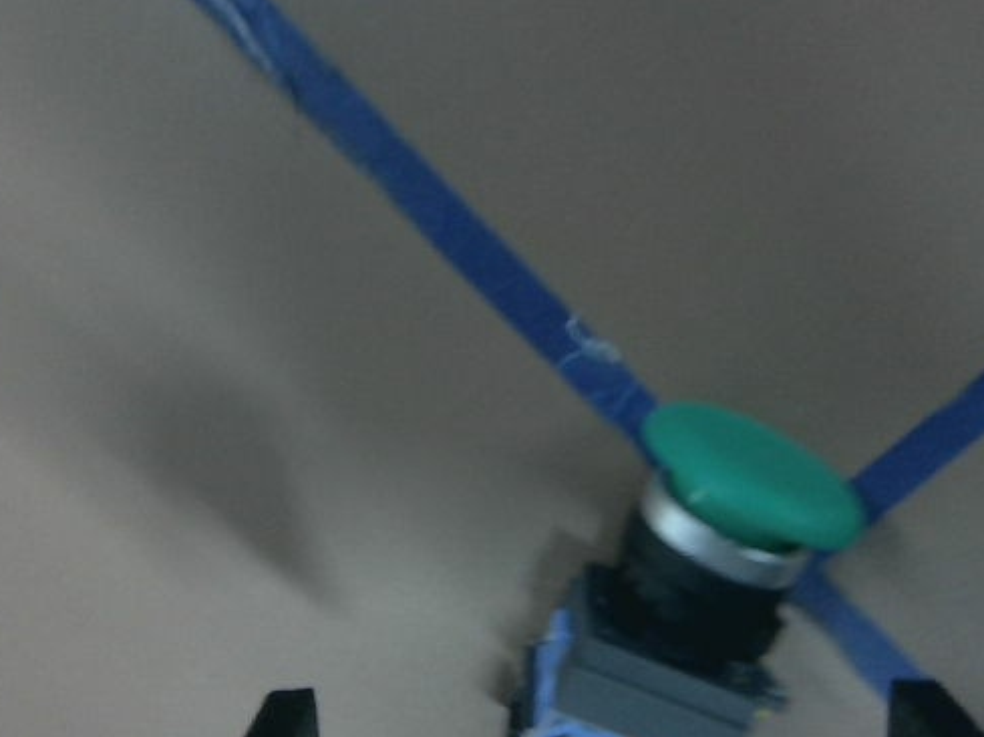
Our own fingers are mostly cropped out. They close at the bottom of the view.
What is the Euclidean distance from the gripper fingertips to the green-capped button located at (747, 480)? 4.9 cm
